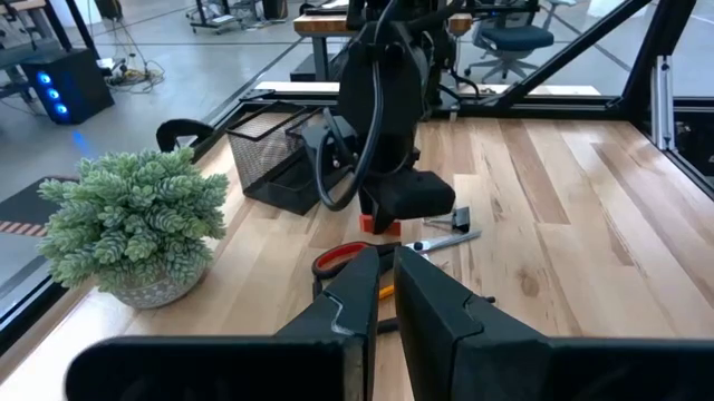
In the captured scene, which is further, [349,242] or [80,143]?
[80,143]

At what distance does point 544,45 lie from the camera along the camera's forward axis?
8.699 feet

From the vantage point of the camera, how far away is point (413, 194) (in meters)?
0.30

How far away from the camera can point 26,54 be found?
2763 millimetres

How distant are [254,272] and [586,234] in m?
0.37

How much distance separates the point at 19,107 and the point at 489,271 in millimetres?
4250

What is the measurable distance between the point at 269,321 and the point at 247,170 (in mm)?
226

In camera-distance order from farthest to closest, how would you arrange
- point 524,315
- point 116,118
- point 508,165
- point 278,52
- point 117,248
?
point 278,52
point 116,118
point 508,165
point 524,315
point 117,248

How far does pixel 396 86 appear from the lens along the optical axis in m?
0.27

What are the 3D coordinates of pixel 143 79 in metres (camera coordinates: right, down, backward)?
(-2.170, -1.249, -3.595)

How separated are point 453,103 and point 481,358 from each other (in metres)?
0.67

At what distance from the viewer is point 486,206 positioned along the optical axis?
0.46 metres

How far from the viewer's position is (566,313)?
32.6 cm

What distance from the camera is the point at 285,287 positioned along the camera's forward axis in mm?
365

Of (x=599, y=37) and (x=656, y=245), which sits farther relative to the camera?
(x=599, y=37)

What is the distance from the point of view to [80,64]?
2833mm

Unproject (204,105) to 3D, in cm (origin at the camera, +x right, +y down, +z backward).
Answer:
(-129.9, -82.8, -301.7)
